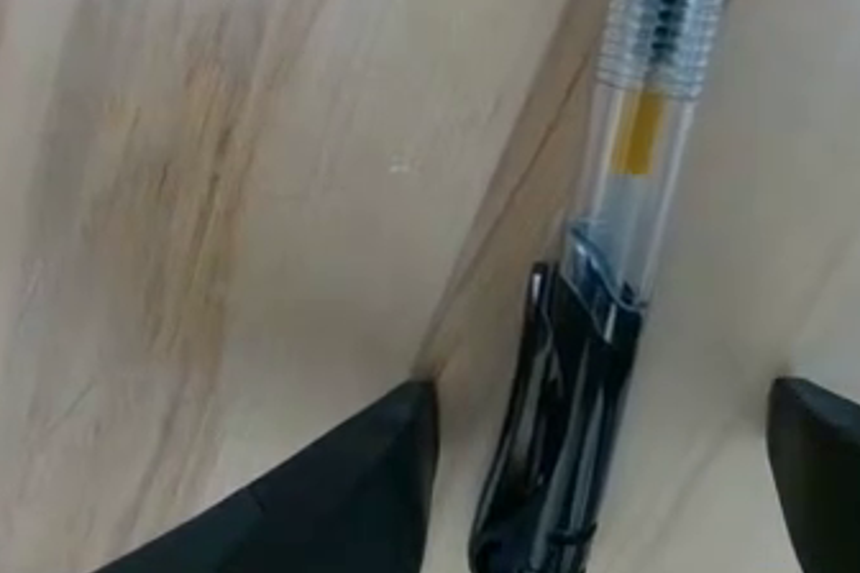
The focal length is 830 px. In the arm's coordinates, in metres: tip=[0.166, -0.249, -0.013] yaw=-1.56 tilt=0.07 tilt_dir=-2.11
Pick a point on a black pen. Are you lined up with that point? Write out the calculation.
Black pen: at (600, 292)
Going straight down, the gripper lands at: (594, 419)
Error right in the image ≈ -0.001 m
Error up in the image ≈ 0.023 m
Image right, in the arm's axes = (cos(yaw), sin(yaw)) = (cos(-1.56), sin(-1.56)) = (0.011, -1.000)
Image up, in the arm's axes = (-sin(yaw), cos(yaw)) = (1.000, 0.011)
Move = error right · image right + error up · image up = -0.001 · (0.011, -1.000) + 0.023 · (1.000, 0.011) = (0.023, 0.001) m
Target = tip + move = (0.166, -0.249) + (0.023, 0.001) = (0.189, -0.248) m
Length of the move = √(0.023² + 0.001²) = 0.023 m
Lined up (within 0.02 m)? 0.023 ≥ 0.02, so no
